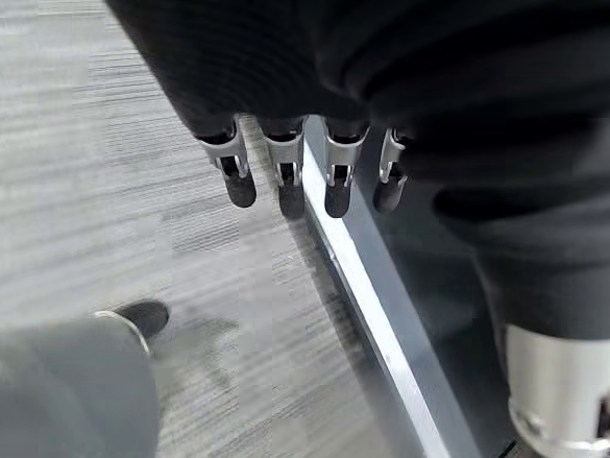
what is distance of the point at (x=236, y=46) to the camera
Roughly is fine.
roughly 0.07 meters
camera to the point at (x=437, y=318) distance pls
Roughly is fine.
roughly 0.52 meters
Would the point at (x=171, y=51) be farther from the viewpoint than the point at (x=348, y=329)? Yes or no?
no
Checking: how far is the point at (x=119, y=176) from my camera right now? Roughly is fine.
roughly 0.51 meters
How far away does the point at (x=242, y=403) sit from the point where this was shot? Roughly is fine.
roughly 0.48 meters
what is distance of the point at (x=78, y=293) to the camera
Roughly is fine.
roughly 0.45 meters
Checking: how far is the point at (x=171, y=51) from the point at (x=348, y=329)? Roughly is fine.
roughly 0.57 meters
